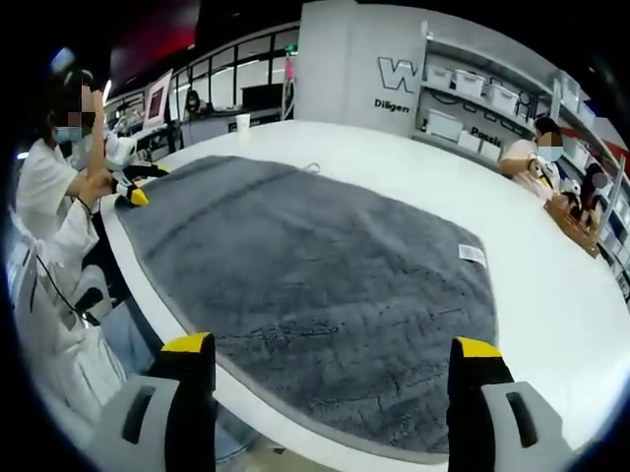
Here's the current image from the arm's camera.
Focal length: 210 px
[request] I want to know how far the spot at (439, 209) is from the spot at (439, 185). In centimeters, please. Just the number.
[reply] 14.7
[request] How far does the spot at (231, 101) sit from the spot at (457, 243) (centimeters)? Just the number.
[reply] 485.4
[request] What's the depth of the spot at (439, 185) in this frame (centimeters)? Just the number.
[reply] 43.9
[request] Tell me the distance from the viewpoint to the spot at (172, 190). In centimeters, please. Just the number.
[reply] 33.6
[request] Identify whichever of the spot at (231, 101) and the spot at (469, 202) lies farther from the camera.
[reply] spot at (231, 101)
